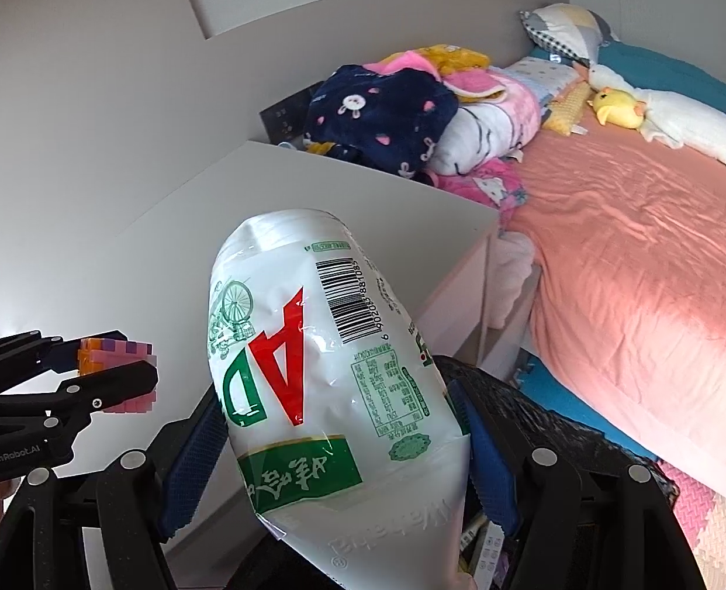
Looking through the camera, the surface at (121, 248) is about 471 millimetres away.
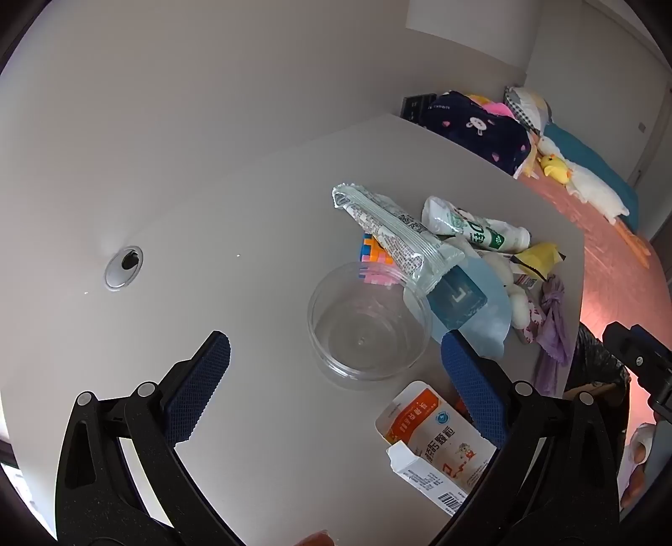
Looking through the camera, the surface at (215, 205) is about 300 millimetres away.
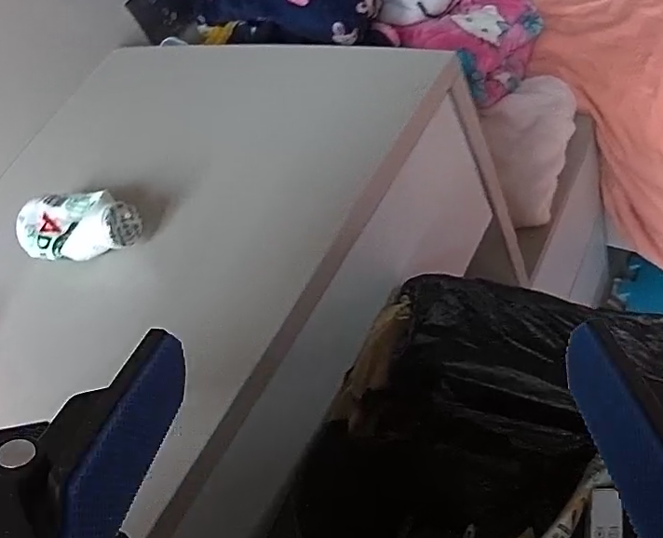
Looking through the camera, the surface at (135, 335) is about 354 millimetres away.
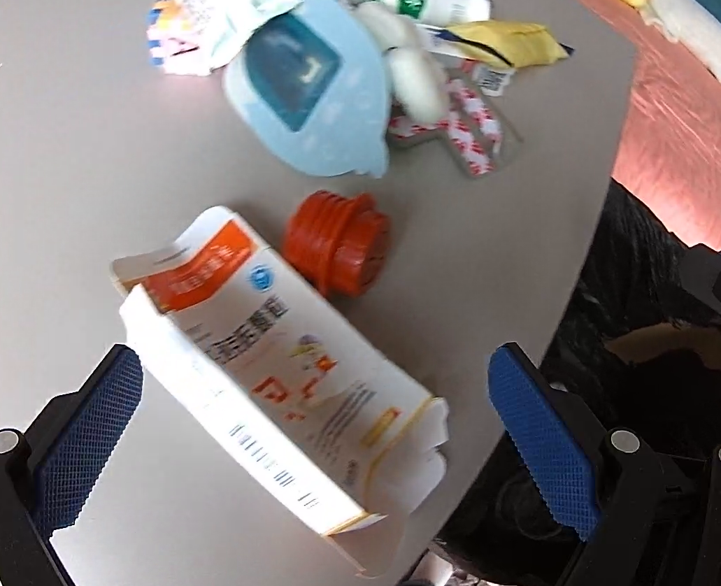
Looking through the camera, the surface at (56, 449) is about 63 millimetres away.
